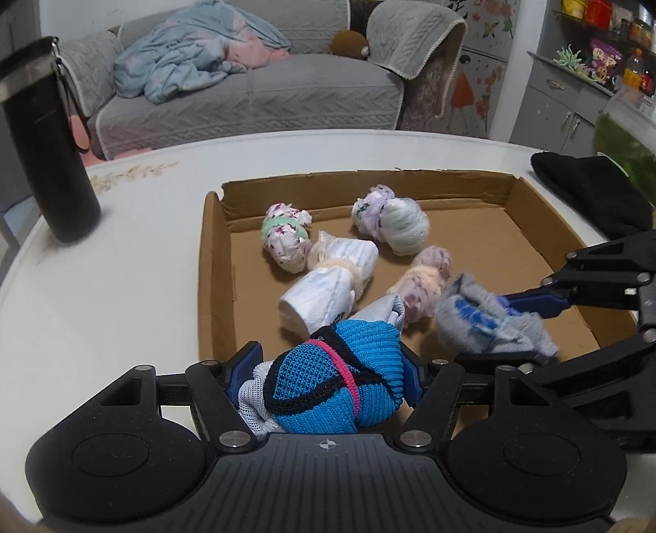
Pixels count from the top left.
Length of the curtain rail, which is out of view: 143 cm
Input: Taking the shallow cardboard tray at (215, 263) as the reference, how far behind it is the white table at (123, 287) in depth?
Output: 3.1 cm
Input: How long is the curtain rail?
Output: The curtain rail is 143 cm long.
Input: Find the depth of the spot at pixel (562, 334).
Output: 20.7 cm
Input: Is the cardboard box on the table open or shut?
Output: Open
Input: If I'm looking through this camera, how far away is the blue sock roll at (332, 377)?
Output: 11.0 cm
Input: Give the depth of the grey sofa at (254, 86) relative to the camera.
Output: 90.6 cm
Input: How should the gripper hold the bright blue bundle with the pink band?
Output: Grip it gently around its middle so that the bundle stays rolled up.
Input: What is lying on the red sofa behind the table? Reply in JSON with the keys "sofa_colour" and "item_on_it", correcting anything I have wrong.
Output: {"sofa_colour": "grey, not red", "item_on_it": "a crumpled light blue and pink blanket or cloth"}
